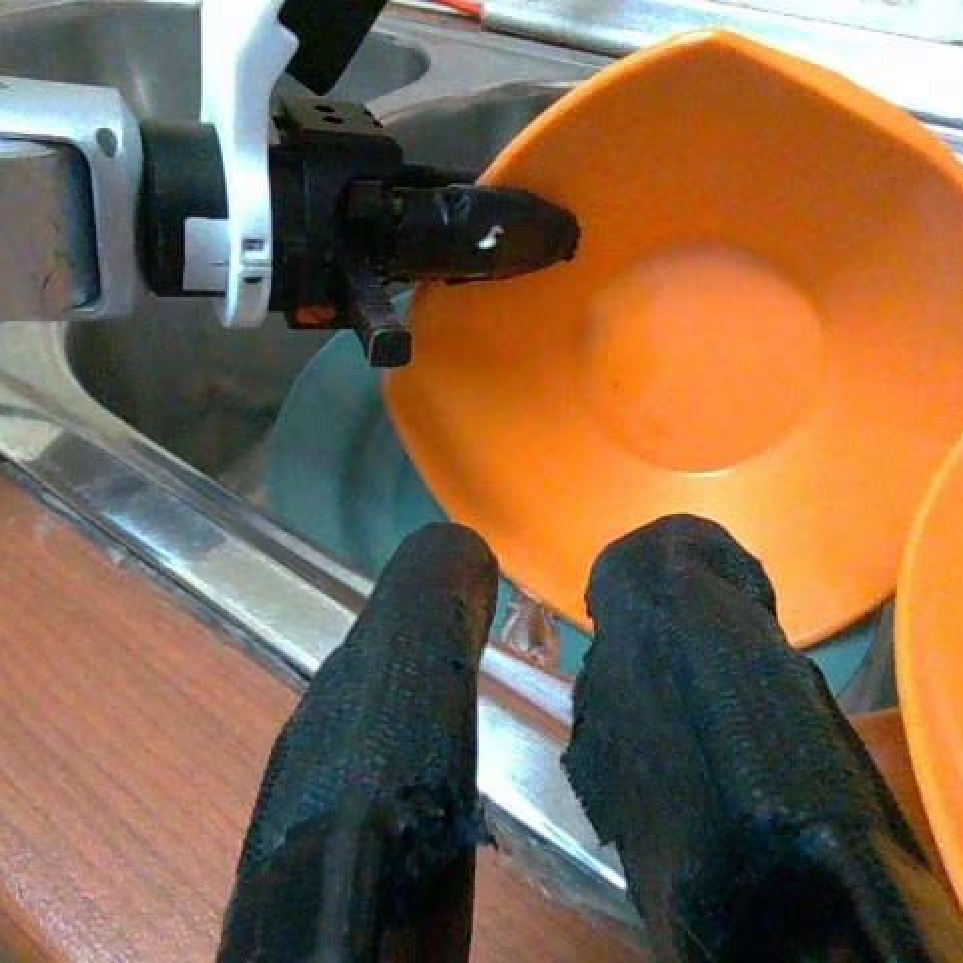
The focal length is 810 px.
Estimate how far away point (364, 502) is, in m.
0.326
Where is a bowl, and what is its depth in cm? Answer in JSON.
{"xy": [721, 342], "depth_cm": 29.1}
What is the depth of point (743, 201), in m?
0.259
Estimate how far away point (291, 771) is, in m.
0.063
